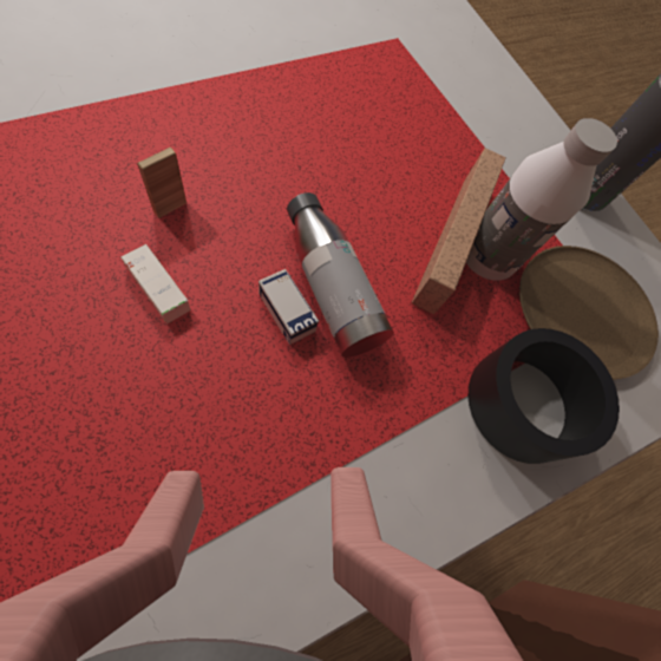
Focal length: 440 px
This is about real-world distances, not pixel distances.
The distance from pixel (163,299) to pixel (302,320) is 4 inches.
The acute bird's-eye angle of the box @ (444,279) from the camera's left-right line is 65°.
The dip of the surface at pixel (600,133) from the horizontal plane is 0°.
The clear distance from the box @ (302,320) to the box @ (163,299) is 2 inches.
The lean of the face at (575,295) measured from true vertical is 90°.
